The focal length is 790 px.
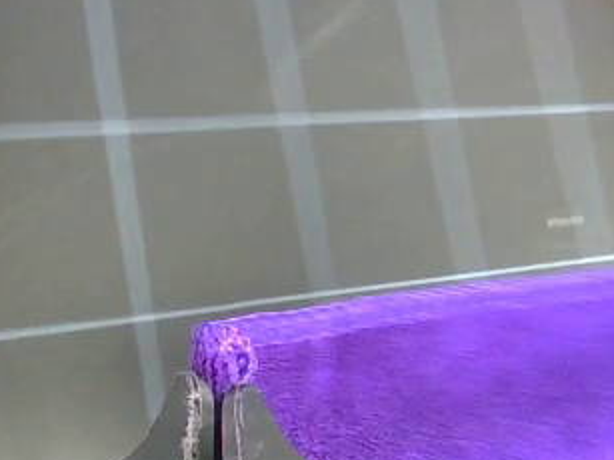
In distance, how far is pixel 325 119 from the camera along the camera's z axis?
1.634 ft

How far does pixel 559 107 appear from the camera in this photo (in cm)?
57.8

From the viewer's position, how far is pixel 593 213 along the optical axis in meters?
0.565

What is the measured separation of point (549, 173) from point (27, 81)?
34.7 centimetres

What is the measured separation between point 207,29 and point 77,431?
9.79 inches

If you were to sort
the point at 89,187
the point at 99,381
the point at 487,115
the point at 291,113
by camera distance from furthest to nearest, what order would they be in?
the point at 487,115, the point at 291,113, the point at 89,187, the point at 99,381

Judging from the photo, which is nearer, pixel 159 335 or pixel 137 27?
pixel 159 335

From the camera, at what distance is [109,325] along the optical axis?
0.410 meters

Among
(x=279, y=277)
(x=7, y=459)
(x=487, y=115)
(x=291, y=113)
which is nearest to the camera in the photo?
(x=7, y=459)

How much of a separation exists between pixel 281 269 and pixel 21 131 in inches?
6.46

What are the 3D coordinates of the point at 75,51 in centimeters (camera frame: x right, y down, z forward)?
(-13.1, -10.1, 44.4)

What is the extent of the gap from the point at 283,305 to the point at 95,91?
0.162m

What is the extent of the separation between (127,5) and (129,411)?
0.771 feet

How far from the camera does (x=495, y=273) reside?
1.703 feet

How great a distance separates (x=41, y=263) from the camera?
0.404m

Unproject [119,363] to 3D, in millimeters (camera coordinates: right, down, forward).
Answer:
(-100, 71, 407)

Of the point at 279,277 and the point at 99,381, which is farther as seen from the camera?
the point at 279,277

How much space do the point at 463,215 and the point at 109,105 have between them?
0.234m

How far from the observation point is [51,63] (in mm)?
436

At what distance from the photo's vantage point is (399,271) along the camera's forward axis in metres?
0.491

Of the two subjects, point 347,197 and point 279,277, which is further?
point 347,197

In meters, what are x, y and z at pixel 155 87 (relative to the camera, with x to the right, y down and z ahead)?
(-0.089, -0.082, 0.458)

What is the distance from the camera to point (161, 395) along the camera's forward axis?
41.1 cm
